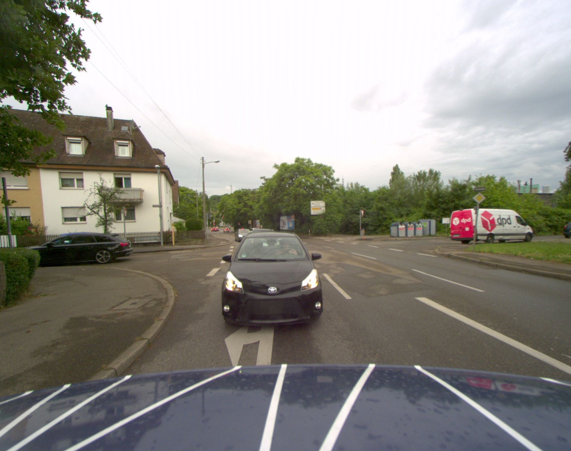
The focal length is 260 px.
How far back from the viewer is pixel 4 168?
630cm

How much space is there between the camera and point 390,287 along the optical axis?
717 cm

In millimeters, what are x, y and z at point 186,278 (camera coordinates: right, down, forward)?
(-3407, 1846, 8889)

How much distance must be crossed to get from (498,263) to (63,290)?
1460cm

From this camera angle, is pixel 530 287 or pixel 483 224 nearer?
pixel 530 287

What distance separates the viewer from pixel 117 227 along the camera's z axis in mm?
22665

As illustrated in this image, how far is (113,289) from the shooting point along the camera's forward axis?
6.92 meters

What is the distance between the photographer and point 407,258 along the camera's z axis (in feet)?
43.3

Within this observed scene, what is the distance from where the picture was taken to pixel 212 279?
8.77 meters

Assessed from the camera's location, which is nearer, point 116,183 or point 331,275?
point 331,275

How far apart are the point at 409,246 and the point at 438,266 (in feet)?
34.7

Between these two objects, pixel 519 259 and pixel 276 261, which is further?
pixel 519 259

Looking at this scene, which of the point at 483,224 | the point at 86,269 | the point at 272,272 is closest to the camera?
the point at 272,272

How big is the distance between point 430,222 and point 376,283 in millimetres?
25855

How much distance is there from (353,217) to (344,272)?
33.1 meters

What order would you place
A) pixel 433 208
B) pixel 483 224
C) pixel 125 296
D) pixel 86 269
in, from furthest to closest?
1. pixel 433 208
2. pixel 483 224
3. pixel 86 269
4. pixel 125 296

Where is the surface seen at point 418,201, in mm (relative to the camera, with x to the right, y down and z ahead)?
(21303, -3813, 41594)

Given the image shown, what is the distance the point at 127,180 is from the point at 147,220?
3873mm

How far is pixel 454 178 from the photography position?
3977 centimetres

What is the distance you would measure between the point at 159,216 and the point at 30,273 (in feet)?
47.6

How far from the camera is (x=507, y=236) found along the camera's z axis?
19.0 metres

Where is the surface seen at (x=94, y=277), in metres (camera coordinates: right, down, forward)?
(-6.43, 1.76, 8.66)

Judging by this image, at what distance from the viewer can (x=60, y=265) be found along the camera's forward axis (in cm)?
1155
